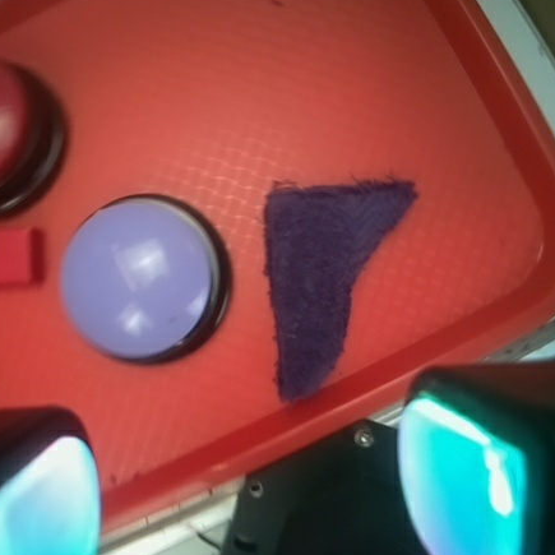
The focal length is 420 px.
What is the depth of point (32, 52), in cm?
22.9
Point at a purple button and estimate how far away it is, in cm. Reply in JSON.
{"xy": [146, 267], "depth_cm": 19.2}
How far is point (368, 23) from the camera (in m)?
0.228
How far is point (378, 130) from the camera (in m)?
0.225
